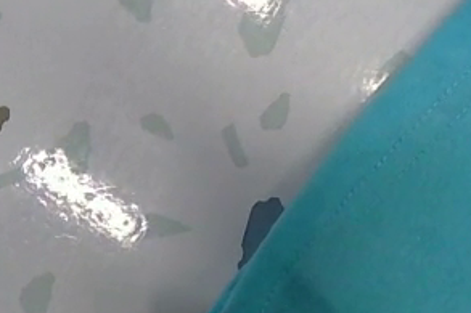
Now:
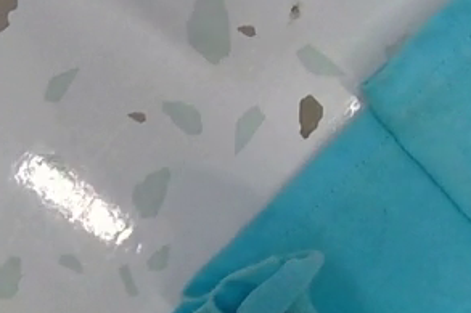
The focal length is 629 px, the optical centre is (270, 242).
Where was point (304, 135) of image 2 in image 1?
out of view
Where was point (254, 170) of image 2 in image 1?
out of view
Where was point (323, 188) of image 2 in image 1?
out of view
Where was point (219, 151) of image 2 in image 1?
out of view
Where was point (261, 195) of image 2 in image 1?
[412, 15]
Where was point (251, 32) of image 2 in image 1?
out of view
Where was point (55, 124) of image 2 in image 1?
out of view
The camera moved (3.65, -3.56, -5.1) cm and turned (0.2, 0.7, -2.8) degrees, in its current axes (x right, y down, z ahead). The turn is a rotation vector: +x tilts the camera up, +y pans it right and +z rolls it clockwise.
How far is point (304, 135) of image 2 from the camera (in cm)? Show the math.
Same point in image 1: out of view, so can't triangulate
Estimated depth: about 19.2 cm
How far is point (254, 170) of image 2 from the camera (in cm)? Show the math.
Same point in image 1: out of view, so can't triangulate
Estimated depth: about 19.5 cm
